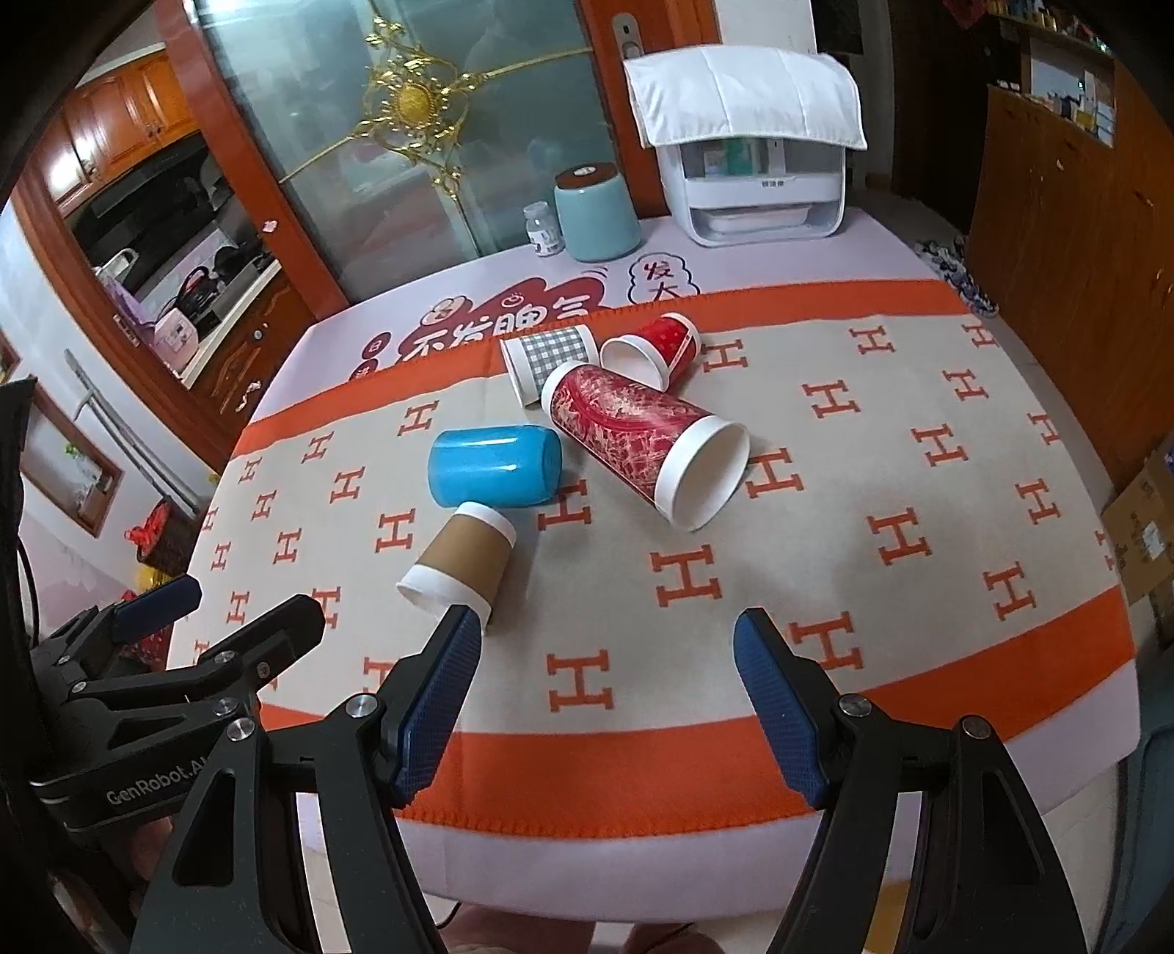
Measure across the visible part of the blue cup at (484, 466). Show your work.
Physical span ≈ 12.1 cm
Edges: (427, 469), (562, 464)
Span in the image = √((562 − 427)² + (469 − 464)²) = 135 px
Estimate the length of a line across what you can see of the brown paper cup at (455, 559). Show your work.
Physical span ≈ 6.5 cm
Edges: (425, 549), (503, 576)
Span in the image = √((503 − 425)² + (576 − 549)²) = 83 px
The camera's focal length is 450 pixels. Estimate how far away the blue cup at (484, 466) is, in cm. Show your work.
Depth = focal length × physical span / span in the image = 450 × 12.1 / 135 = 40.3 cm
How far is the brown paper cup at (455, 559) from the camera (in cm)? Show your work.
Depth = focal length × physical span / span in the image = 450 × 6.5 / 83 = 35.2 cm
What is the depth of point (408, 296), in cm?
73.9
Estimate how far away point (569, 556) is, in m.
0.377
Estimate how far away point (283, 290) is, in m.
1.505
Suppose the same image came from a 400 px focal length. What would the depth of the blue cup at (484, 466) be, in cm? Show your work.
Depth = focal length × physical span / span in the image = 400 × 12.1 / 135 = 35.9 cm
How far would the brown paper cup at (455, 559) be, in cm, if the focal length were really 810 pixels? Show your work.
Depth = focal length × physical span / span in the image = 810 × 6.5 / 83 = 63.4 cm
